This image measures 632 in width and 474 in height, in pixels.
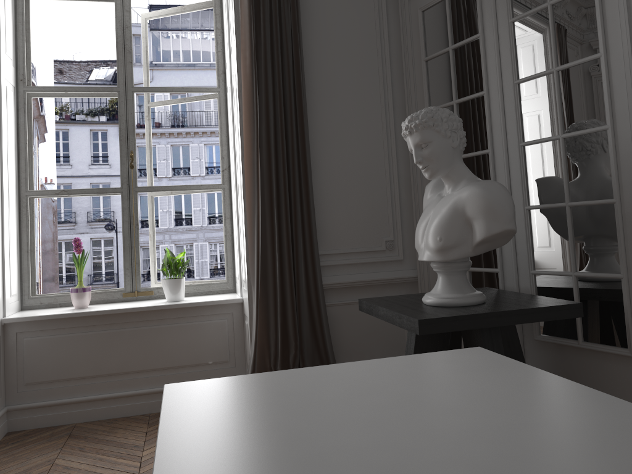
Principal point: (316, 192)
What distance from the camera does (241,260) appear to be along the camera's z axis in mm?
3692

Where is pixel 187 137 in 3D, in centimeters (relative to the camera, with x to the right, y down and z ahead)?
(-162, -70, 687)

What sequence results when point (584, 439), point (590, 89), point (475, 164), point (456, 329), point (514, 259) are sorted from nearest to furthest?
point (584, 439)
point (456, 329)
point (590, 89)
point (514, 259)
point (475, 164)

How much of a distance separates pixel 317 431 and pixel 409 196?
2.81m

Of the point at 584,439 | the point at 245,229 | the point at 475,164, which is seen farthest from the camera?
the point at 245,229

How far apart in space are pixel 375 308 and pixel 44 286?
501 centimetres

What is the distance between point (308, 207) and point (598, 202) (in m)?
1.61

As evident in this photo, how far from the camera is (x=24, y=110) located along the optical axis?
380cm

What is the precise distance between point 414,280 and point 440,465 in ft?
9.29

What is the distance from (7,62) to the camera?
3621mm

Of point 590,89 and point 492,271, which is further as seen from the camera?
point 492,271

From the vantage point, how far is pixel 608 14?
245 centimetres

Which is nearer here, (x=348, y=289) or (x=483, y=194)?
(x=483, y=194)

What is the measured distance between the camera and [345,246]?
358cm

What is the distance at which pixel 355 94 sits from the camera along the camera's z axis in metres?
3.68

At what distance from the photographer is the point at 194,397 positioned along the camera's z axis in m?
1.27

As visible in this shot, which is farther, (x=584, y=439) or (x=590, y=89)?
(x=590, y=89)

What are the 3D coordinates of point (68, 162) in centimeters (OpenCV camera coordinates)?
(-293, -36, 646)

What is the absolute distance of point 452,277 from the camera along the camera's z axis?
8.11ft

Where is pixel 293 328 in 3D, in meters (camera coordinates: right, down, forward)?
(-0.13, 0.81, 3.26)

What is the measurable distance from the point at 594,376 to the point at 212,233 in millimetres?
5038

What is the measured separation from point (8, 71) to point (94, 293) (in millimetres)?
1602

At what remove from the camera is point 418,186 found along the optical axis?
3.57 meters
